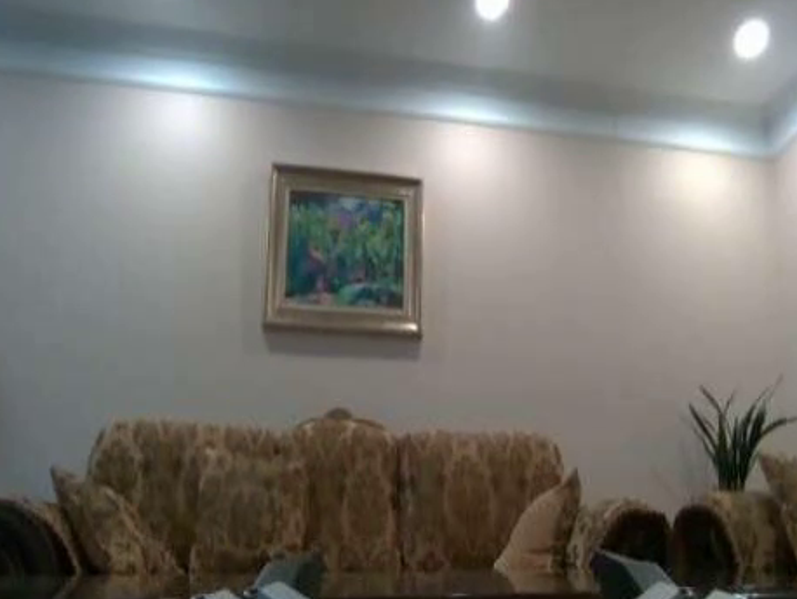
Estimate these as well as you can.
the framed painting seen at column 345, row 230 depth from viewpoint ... 2.93 meters
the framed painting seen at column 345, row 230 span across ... 0.78 meters
